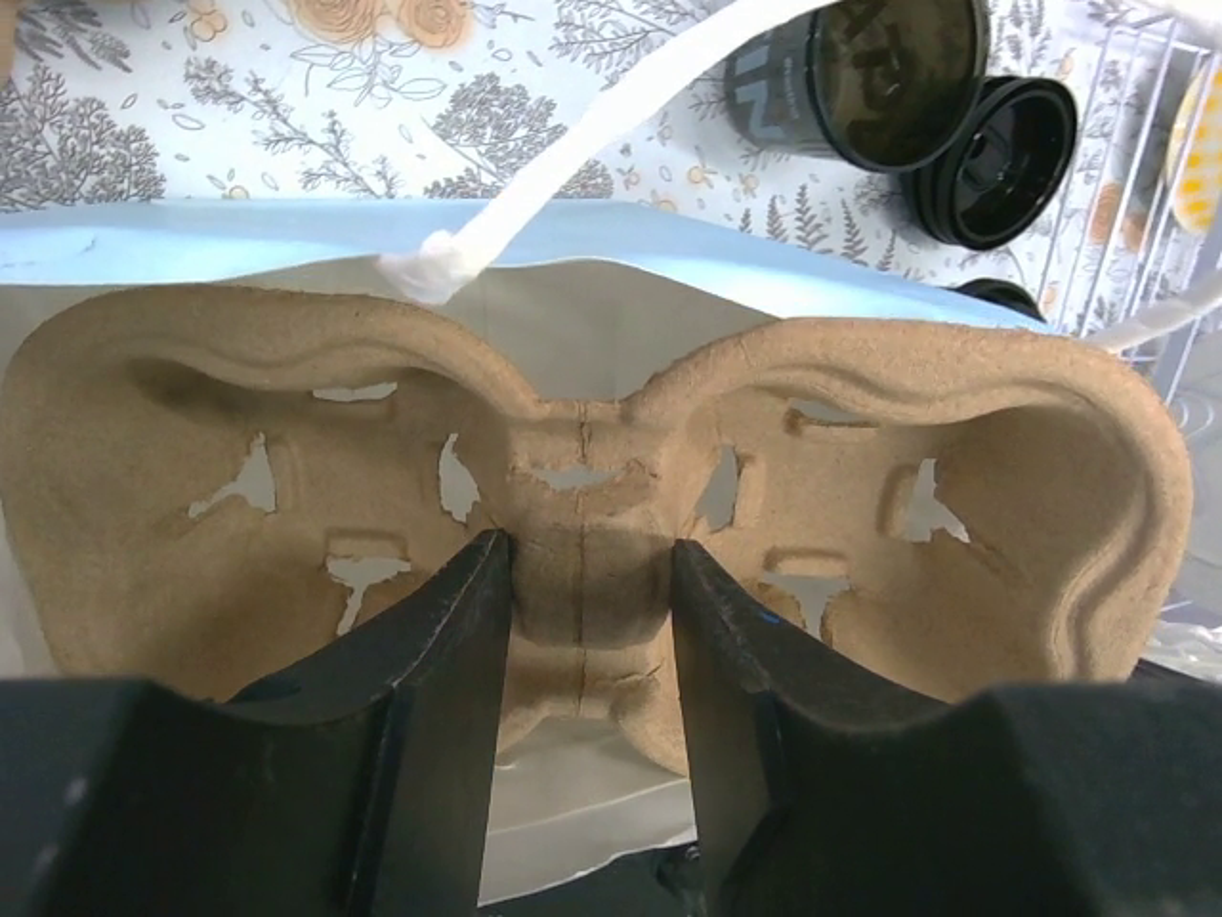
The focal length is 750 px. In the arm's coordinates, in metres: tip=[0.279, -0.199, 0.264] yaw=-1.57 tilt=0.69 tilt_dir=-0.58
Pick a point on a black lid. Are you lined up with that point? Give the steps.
Black lid: pixel (990, 186)
Going straight down, the gripper lands at: (589, 556)
Gap right in the picture: about 0.329 m
Gap up in the picture: about 0.084 m
Picture right, in the arm's axes = (cos(yaw), sin(yaw)) = (cos(-1.57), sin(-1.57)) = (0.001, -1.000)
Picture up, in the arm's axes = (-sin(yaw), cos(yaw)) = (1.000, 0.001)
Move = gap right * picture right + gap up * picture up = 0.329 * (0.001, -1.000) + 0.084 * (1.000, 0.001) = (0.084, -0.329) m
Goal = tip + move = (0.279, -0.199) + (0.084, -0.329) = (0.363, -0.528) m
Length of the move = sqrt(0.084^2 + (-0.329)^2) = 0.340 m
Lined up (within 0.02 m)? 0.340 >= 0.02, so no
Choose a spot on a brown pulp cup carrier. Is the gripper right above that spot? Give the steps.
Brown pulp cup carrier: pixel (138, 396)
Going straight down, the gripper lands at: (589, 556)
Gap right in the picture: about -0.077 m
Gap up in the picture: about 0.032 m
Picture right, in the arm's axes = (cos(yaw), sin(yaw)) = (cos(-1.57), sin(-1.57)) = (0.001, -1.000)
Picture up, in the arm's axes = (-sin(yaw), cos(yaw)) = (1.000, 0.001)
Move = gap right * picture right + gap up * picture up = -0.077 * (0.001, -1.000) + 0.032 * (1.000, 0.001) = (0.032, 0.077) m
Goal = tip + move = (0.279, -0.199) + (0.032, 0.077) = (0.311, -0.122) m
Length of the move = sqrt(0.032^2 + 0.077^2) = 0.083 m
Lined up (within 0.02 m)? 0.083 >= 0.02, so no
